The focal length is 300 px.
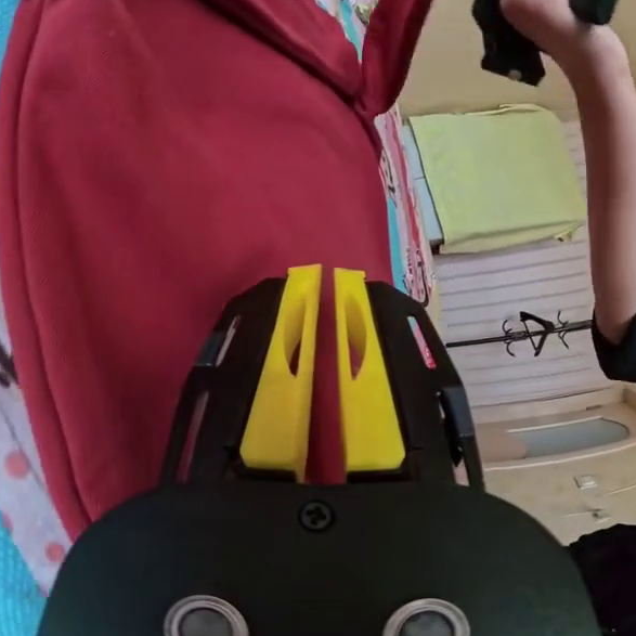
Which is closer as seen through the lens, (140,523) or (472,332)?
(140,523)

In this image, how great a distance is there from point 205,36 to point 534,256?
2.700m

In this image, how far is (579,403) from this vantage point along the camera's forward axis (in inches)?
81.74

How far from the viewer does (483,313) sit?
90.47 inches

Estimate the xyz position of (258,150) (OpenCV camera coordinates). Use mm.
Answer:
(-41, -111, 182)

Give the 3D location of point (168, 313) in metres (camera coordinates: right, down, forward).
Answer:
(-0.061, -0.001, 0.117)

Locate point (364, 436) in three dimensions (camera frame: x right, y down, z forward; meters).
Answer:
(0.011, 0.029, 0.071)

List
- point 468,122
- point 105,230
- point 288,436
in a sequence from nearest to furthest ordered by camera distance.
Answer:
1. point 288,436
2. point 105,230
3. point 468,122

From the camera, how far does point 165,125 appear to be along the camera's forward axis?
11.5 cm

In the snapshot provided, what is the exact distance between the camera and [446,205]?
71.50 inches

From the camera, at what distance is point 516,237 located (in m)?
1.842

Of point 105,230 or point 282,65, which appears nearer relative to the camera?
point 105,230

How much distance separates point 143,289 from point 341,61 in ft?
1.260

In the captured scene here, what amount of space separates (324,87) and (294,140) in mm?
136

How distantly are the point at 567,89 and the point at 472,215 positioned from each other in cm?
127.1

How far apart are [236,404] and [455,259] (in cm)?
257.9

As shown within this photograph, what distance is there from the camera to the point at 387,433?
0.071 meters

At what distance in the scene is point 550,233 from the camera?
5.770 feet

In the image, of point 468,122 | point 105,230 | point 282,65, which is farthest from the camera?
point 468,122

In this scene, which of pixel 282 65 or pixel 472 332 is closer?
pixel 282 65

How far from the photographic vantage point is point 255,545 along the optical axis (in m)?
0.047

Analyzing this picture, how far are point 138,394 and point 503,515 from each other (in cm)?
11.5

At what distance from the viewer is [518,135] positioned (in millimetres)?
1635
